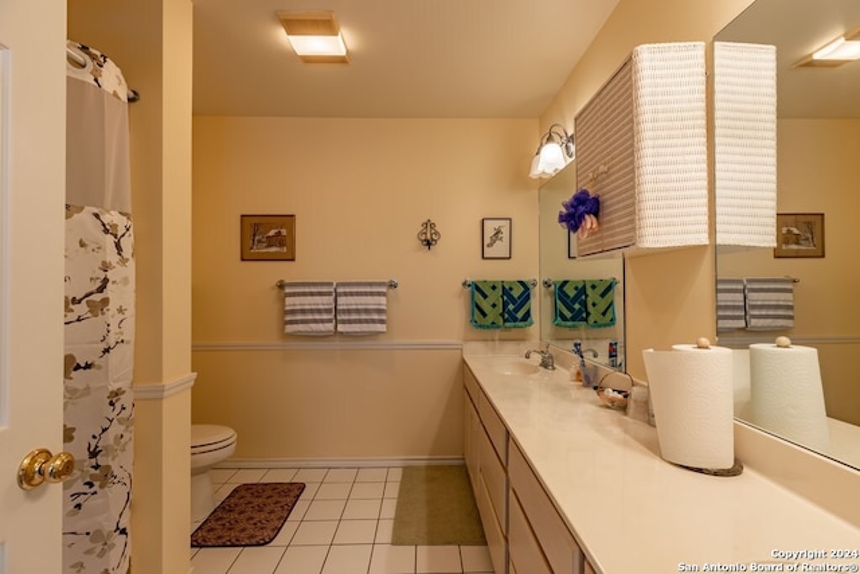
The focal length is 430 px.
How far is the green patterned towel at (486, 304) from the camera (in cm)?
294.9
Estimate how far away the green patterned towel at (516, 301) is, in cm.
295.7
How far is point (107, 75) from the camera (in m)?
1.350
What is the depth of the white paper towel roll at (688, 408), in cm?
108.1
